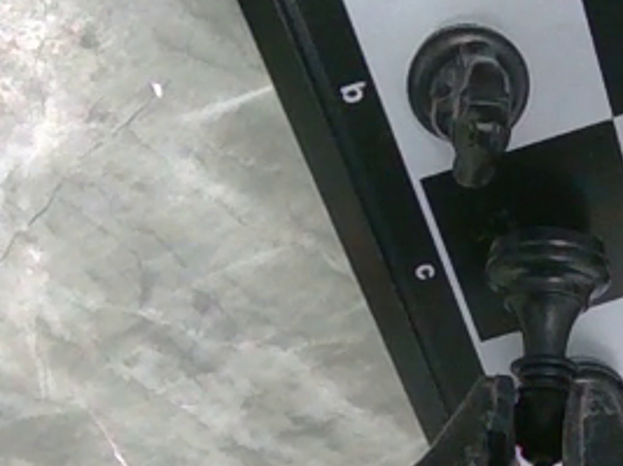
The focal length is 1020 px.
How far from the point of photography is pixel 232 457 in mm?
204

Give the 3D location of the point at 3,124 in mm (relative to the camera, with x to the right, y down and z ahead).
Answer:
(-46, -17, 179)

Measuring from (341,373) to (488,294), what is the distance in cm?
4.0

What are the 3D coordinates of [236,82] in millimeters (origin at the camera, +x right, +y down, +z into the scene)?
(-11, -24, 173)

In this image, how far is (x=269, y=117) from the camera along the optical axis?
17.5 cm

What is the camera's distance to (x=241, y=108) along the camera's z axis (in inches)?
6.87

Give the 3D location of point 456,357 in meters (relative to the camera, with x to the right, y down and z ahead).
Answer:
(0.025, 0.021, 0.172)

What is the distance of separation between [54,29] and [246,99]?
2.9 centimetres

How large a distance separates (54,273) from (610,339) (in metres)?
0.10

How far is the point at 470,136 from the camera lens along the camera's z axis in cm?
14.1

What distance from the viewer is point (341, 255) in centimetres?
18.4

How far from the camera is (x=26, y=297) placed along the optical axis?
192 millimetres

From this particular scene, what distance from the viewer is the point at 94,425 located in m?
0.20

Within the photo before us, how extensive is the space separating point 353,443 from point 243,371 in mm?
26

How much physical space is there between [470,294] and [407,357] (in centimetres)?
1.6

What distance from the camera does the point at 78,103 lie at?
0.578 ft

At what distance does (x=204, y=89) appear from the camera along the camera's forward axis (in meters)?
0.17
